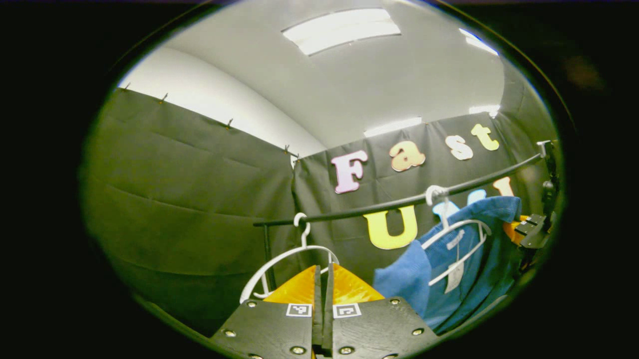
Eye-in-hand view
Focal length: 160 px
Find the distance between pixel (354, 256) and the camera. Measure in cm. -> 83.4cm
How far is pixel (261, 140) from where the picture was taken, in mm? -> 1287mm
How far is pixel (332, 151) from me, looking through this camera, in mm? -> 1294mm
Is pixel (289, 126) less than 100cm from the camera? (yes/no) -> No
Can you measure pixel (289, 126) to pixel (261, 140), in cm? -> 105.7cm
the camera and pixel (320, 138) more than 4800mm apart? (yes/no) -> No
